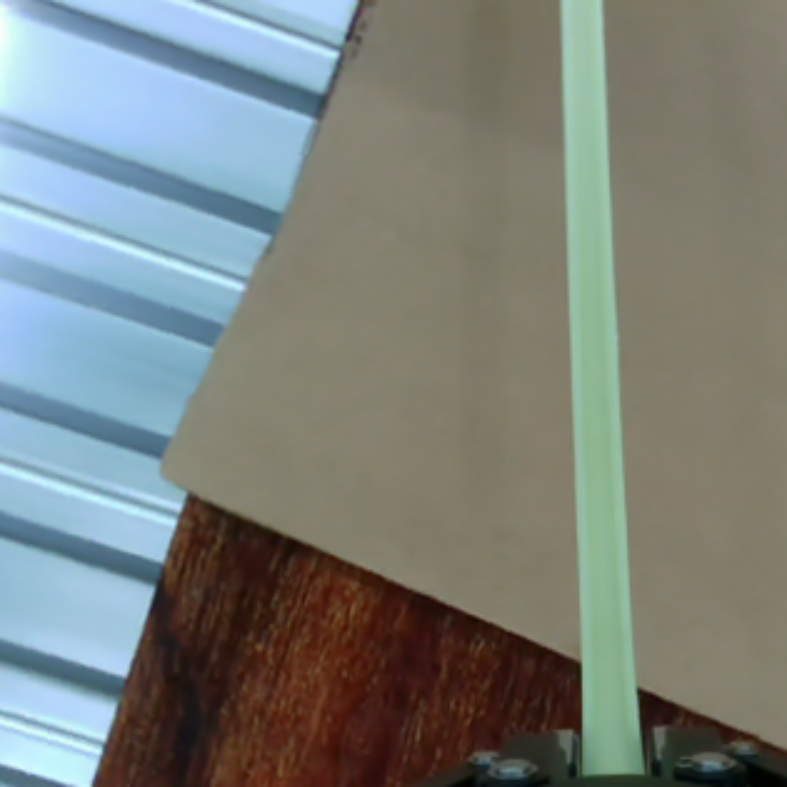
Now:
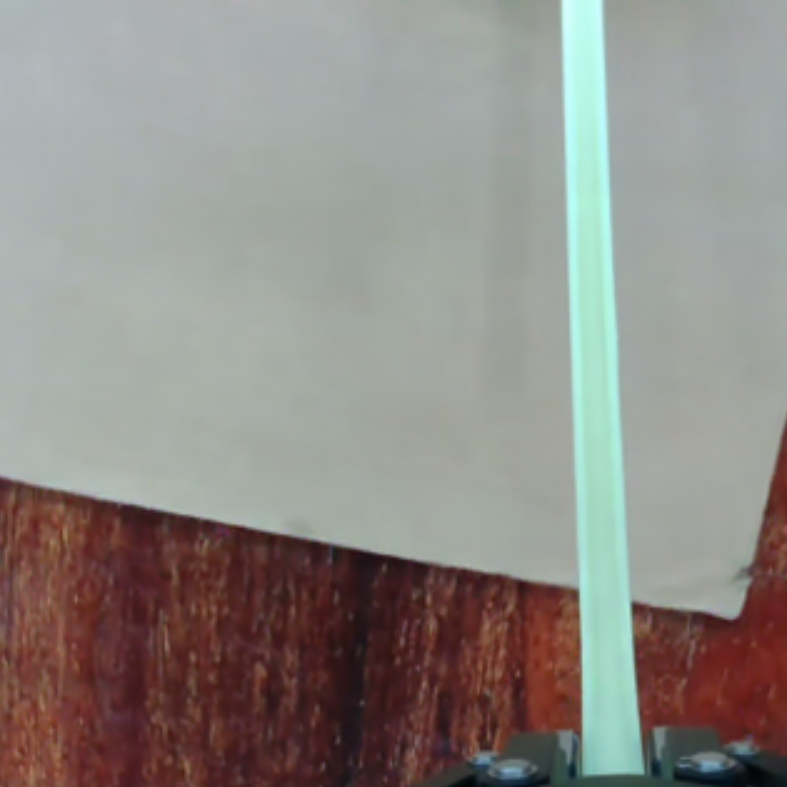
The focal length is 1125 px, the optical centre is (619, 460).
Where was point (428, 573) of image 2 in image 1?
[679, 717]
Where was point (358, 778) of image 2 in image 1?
out of view
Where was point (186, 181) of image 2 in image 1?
[555, 311]
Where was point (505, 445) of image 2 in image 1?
[783, 612]
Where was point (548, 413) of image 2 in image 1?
out of view
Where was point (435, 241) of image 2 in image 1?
[765, 411]
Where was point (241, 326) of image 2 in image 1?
[569, 451]
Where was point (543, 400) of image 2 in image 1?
out of view
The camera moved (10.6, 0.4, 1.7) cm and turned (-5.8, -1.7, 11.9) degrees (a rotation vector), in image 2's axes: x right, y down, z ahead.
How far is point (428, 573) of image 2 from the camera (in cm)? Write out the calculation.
In image 1: (679, 717)
Lens distortion: small
Corrected for the turn = (679, 717) rotated by (5.8, 1.7, -11.9) degrees = (750, 580)
Parallax in x = 750 - 428 = 322 px
Pixels from centre = 750 - 619 = 131 px
Depth = (focal length * move right - pixels from centre * move ahead) / parallax = (1125 * 10.6 - 131 * 1.7) / 322 = (11925 - 222.7) / 322 = 11702.3 / 322 = 36.3 cm
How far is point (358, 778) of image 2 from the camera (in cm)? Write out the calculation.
In image 1: out of view, so can't triangulate
Depth: about 37.6 cm
